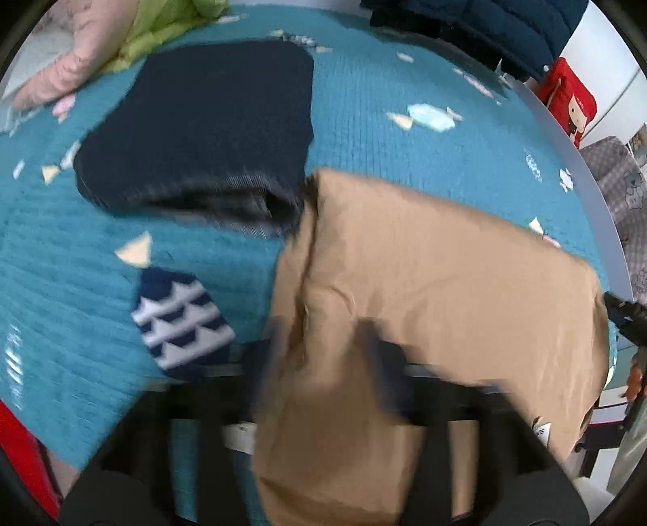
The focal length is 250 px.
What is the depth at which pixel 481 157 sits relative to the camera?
1.013 feet

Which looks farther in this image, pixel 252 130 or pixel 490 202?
pixel 490 202

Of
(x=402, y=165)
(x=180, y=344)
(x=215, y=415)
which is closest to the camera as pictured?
(x=215, y=415)

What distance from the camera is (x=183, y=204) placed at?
0.169 meters

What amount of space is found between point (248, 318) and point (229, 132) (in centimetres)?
13.5

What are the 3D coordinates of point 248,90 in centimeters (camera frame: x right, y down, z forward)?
(-7.3, -16.5, 19.2)

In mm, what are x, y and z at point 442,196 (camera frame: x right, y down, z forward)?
(134, -73, 251)

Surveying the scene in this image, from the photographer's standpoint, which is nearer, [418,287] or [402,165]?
[418,287]

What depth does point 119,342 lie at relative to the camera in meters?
0.133

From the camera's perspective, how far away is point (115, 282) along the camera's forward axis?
0.487 feet

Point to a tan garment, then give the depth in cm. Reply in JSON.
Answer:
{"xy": [425, 291], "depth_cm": 16.0}

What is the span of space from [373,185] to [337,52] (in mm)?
403

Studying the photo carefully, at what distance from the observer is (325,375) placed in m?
0.133

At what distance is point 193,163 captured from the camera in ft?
0.455

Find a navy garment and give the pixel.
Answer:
(210,121)

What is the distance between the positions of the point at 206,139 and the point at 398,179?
190mm

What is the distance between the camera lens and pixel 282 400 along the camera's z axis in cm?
13.3

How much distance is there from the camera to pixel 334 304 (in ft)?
0.478

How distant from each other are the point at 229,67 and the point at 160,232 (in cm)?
20.5
